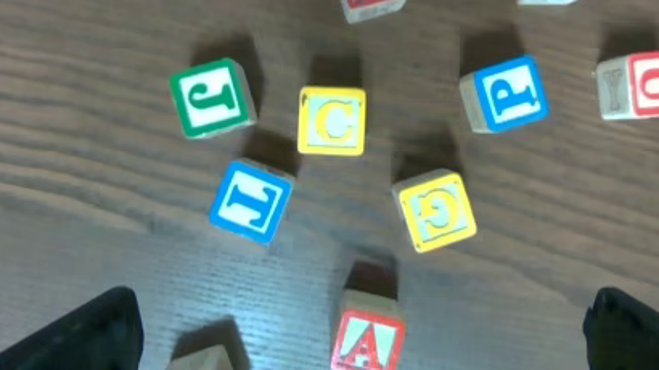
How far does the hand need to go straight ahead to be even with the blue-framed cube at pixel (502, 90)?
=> Approximately 6.1 inches.
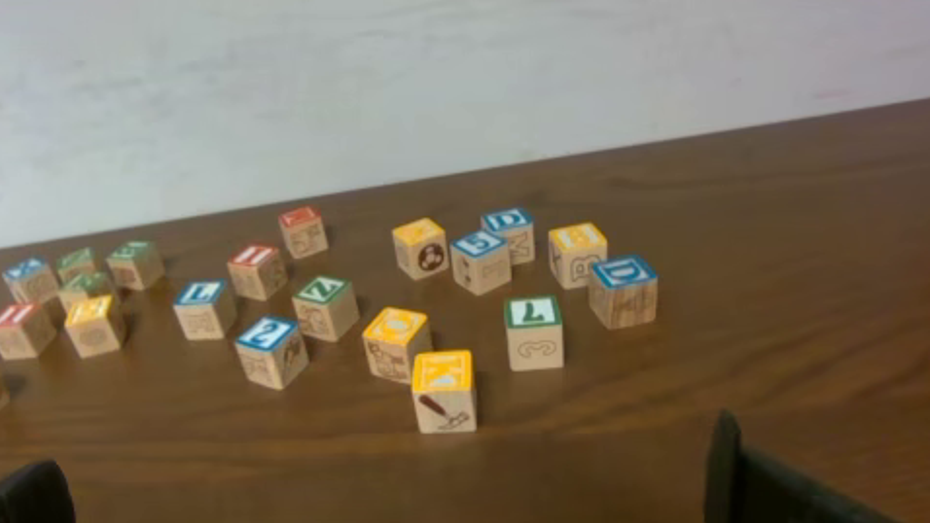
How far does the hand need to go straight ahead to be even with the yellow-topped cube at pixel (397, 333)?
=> Approximately 9.7 inches.
